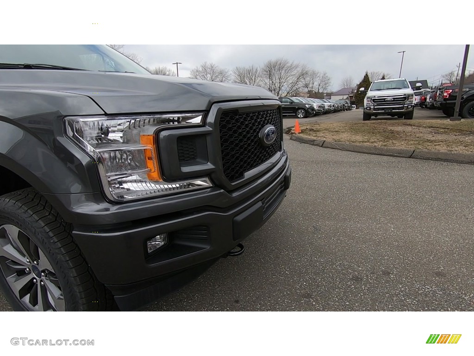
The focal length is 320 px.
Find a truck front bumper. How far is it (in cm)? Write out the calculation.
Position in the image: (184, 239)
Edge pixels: (97, 276), (289, 186)
Span in the image = sqrt((289 - 97)^2 + (276 - 186)^2) = 212 px
True span: about 97.6 cm
Depth = focal length * true span / span in the image = 320 * 97.6 / 212 = 147.3 cm
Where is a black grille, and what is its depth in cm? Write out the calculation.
Position in the image: (246, 140)
Edge pixels: (225, 176), (264, 110)
Span in the image = sqrt((264 - 225)^2 + (176 - 110)^2) = 77 px
True span: about 39.6 cm
Depth = focal length * true span / span in the image = 320 * 39.6 / 77 = 164.6 cm
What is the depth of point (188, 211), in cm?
147.9
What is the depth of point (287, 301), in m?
1.756
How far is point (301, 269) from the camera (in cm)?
194.1
